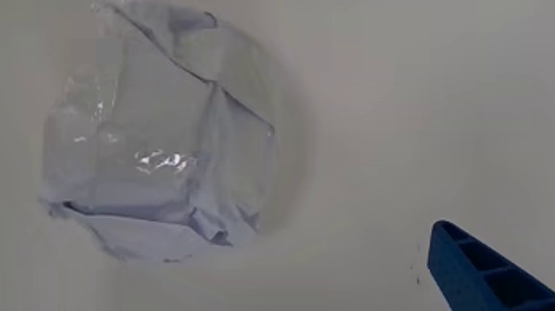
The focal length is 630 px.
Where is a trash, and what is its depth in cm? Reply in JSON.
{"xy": [157, 138], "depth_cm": 16.1}
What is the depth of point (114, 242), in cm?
17.4
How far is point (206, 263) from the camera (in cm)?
21.7
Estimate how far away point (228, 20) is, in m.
0.23
